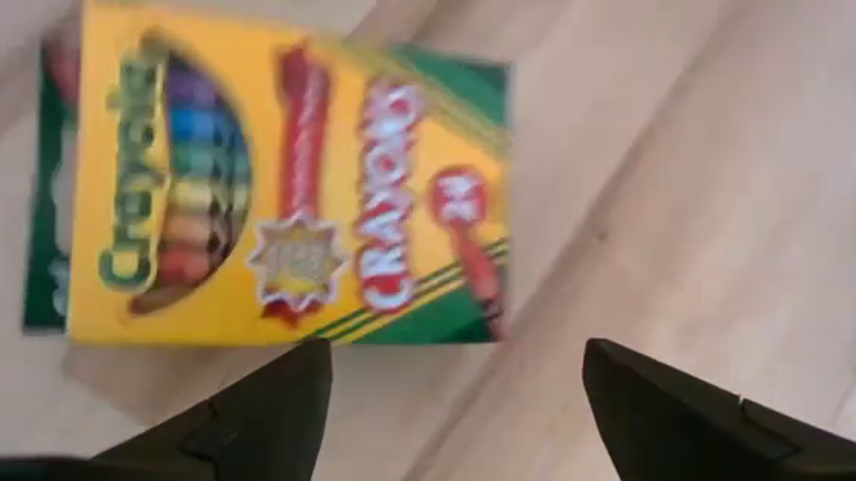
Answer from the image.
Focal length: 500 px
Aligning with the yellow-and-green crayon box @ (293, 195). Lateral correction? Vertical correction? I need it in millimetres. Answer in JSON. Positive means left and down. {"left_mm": 38, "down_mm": -35}
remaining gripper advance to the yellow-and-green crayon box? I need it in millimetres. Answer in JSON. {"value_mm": 12}
